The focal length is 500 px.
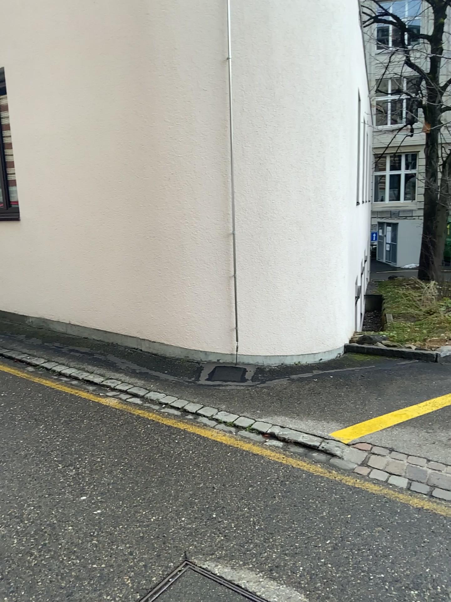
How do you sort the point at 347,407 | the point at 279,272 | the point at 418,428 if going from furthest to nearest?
1. the point at 279,272
2. the point at 347,407
3. the point at 418,428

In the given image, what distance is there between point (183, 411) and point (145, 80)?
2.99 metres

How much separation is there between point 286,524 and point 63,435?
1.72 meters

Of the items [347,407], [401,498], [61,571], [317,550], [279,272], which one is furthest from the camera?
[279,272]

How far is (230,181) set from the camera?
4.58 m

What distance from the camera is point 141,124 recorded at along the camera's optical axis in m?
4.72

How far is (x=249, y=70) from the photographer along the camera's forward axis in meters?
4.43

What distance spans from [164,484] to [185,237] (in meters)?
2.50

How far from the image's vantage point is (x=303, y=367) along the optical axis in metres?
4.94

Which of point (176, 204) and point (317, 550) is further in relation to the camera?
point (176, 204)

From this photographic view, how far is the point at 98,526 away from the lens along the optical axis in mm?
2467

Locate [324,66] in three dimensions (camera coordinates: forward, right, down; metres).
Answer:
(4.93, 0.98, -2.25)

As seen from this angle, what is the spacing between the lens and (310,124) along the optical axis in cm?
478

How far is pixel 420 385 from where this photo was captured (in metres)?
4.36

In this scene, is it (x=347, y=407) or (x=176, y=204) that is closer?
(x=347, y=407)

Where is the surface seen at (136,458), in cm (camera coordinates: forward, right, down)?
(315, -56, 103)

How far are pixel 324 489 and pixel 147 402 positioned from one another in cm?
175

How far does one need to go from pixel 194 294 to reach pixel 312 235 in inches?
51.3

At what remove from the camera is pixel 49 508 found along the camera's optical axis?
8.55 feet

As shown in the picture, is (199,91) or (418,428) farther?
(199,91)

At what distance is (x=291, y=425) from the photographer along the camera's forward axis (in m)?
3.62

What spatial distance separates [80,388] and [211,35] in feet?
10.8

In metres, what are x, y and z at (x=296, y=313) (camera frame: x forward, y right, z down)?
(4.97, 0.71, 0.18)
